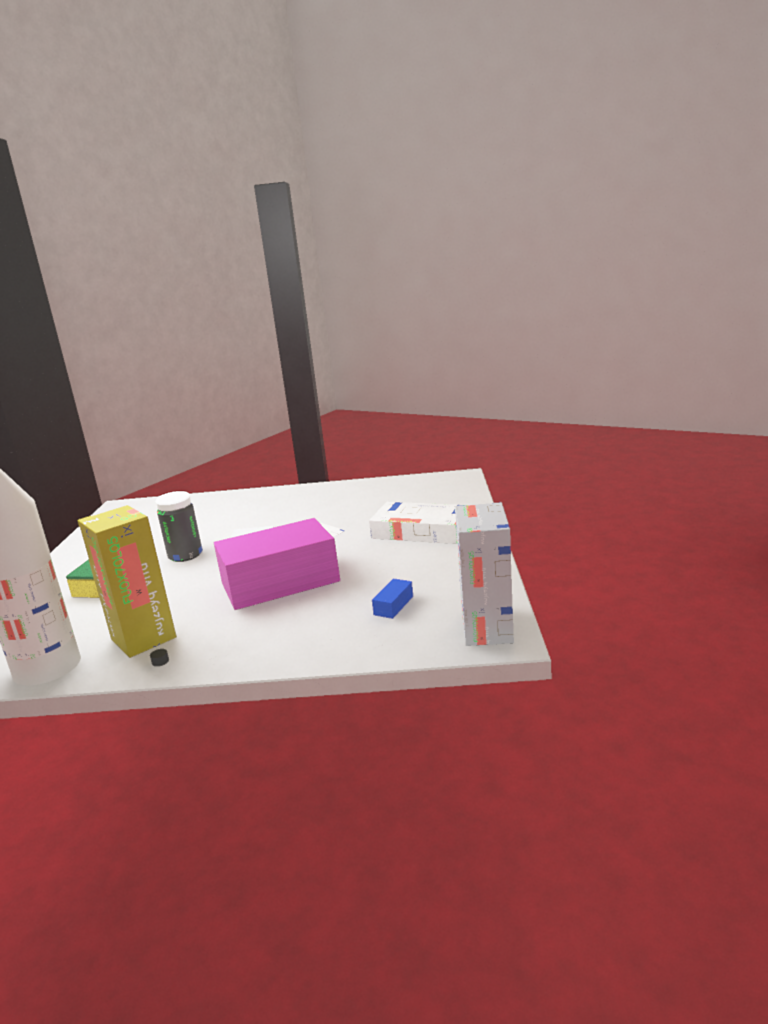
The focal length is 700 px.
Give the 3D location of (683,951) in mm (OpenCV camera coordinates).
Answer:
(485, 711, 1136)

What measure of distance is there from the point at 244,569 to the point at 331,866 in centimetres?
68.2

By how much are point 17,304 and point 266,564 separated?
72.87 inches

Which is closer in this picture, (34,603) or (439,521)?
(34,603)

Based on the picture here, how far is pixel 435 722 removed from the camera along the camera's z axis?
1.723 metres

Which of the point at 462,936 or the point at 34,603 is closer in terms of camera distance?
the point at 34,603

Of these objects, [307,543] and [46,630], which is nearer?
[46,630]

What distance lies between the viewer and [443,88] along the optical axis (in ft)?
12.427

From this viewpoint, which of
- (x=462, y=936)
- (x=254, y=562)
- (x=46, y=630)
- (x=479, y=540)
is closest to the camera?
(x=479, y=540)

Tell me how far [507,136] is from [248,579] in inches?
136.38

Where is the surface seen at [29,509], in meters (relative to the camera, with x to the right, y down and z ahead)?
(-0.443, -0.003, 0.877)

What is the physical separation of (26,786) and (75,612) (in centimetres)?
81.0

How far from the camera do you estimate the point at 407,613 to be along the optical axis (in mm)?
1006

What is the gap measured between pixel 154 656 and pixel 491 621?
449 mm

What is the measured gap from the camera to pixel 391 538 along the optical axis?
125.1cm

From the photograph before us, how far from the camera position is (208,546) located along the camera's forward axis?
1.307m

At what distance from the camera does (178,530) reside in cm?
122.5

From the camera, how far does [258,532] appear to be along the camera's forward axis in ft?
3.751

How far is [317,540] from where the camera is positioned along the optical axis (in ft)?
3.573

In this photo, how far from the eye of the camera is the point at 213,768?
164.7 cm

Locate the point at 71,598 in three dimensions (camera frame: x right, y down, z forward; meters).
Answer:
(-0.516, 0.143, 1.158)

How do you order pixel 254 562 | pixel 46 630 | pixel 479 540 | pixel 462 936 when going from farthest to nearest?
1. pixel 462 936
2. pixel 254 562
3. pixel 46 630
4. pixel 479 540

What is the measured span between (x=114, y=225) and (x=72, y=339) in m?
0.605
